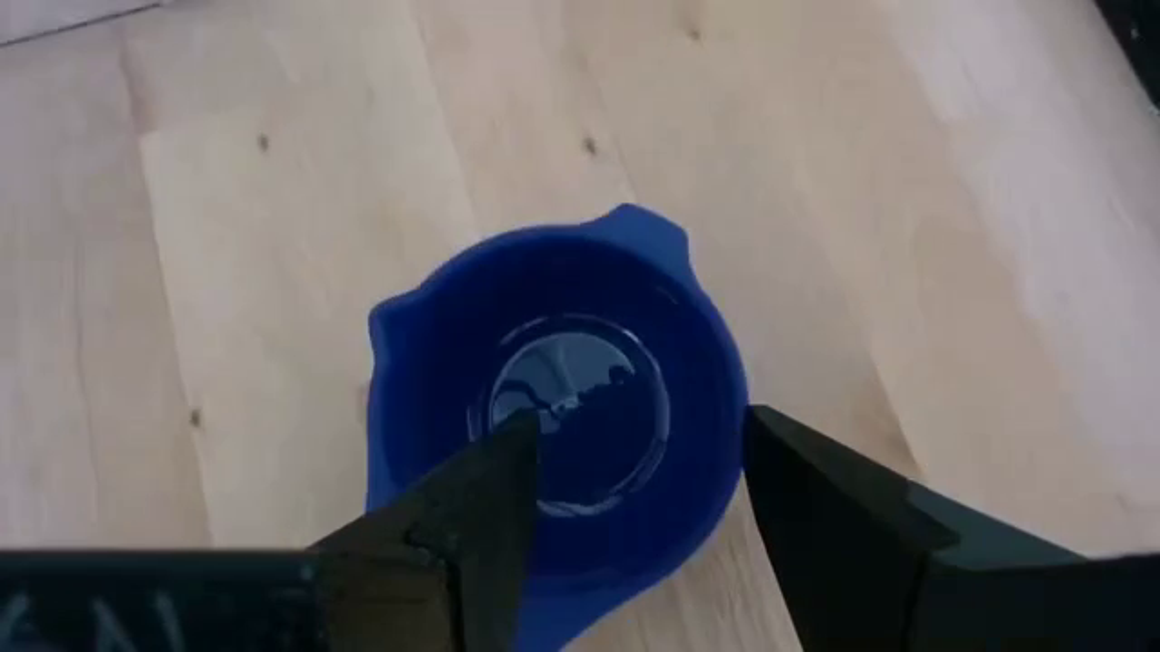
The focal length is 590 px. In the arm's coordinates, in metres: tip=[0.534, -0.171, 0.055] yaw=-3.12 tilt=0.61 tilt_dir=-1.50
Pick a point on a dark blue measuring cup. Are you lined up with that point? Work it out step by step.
Dark blue measuring cup: at (564, 408)
Where the gripper would land, going straight down: (632, 443)
Offset right in the image ≈ -0.016 m
Offset up in the image ≈ 0.008 m
Image right, in the arm's axes = (cos(yaw), sin(yaw)) = (cos(-3.12), sin(-3.12)) = (-1.000, -0.022)
Image up, in the arm's axes = (-sin(yaw), cos(yaw)) = (0.022, -1.000)
Move = offset right × image right + offset up × image up = -0.016 × (-1.000, -0.022) + 0.008 × (0.022, -1.000) = (0.016, -0.008) m
New position = tip + move = (0.534, -0.171) + (0.016, -0.008) = (0.550, -0.179) m
Length of the move = √(0.016² + (-0.008)²) = 0.018 m
Lined up (within 0.02 m)? 0.018 < 0.02, so yes
